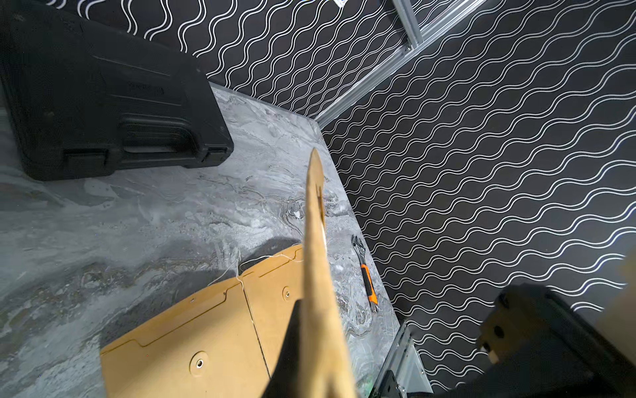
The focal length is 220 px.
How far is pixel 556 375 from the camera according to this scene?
0.094m

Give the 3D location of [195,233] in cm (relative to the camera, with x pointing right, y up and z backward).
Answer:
(-18.0, -6.5, -34.1)

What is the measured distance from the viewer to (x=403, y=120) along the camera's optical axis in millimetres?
721

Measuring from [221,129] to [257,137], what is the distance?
0.171 metres

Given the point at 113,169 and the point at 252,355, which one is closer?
the point at 113,169

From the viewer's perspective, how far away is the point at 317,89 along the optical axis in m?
0.723

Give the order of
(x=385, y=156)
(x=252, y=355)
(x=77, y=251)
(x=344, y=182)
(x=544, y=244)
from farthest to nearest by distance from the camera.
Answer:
(x=344, y=182) → (x=385, y=156) → (x=544, y=244) → (x=252, y=355) → (x=77, y=251)

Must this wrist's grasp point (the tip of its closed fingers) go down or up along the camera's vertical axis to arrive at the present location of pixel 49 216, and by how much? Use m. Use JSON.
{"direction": "up", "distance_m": 0.023}

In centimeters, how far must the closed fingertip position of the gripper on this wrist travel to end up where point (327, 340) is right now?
2.6

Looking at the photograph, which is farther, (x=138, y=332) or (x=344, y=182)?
(x=344, y=182)

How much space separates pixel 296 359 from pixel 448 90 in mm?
771

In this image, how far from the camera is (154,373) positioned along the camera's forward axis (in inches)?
9.62

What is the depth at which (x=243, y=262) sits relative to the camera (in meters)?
0.383

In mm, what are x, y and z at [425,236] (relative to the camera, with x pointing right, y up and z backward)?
(343, -137, -681)

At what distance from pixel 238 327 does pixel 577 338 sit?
13.76 inches

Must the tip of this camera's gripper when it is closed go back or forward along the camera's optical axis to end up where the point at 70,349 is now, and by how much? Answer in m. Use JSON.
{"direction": "forward", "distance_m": 0.116}

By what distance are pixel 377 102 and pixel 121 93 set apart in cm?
70.1

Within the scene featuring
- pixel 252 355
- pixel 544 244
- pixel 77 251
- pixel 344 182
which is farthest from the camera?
pixel 344 182

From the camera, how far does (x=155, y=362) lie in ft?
0.815

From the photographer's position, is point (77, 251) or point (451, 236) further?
point (451, 236)

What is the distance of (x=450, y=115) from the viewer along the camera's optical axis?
0.642 metres

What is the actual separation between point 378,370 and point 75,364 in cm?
56.6

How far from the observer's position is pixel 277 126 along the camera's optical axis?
62.6 centimetres

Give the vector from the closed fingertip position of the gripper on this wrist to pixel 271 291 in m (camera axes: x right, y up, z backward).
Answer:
(-0.075, -0.121, -0.301)

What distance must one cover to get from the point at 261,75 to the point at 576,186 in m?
0.779

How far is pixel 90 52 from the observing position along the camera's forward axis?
0.870ft

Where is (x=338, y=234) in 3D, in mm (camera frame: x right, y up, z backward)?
(72, -124, -642)
